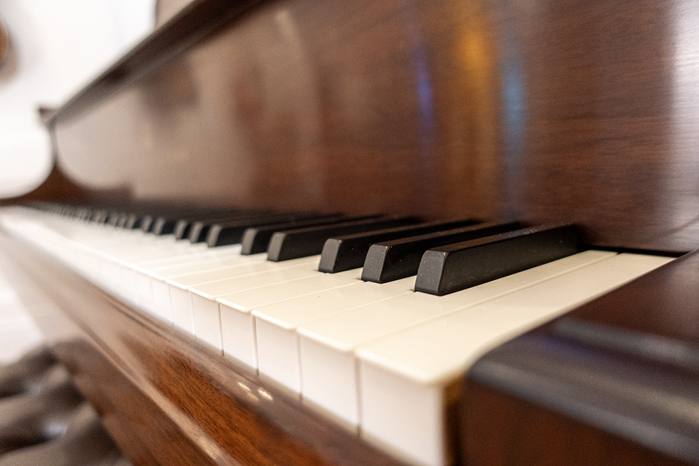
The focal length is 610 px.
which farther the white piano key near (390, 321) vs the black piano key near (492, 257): the black piano key
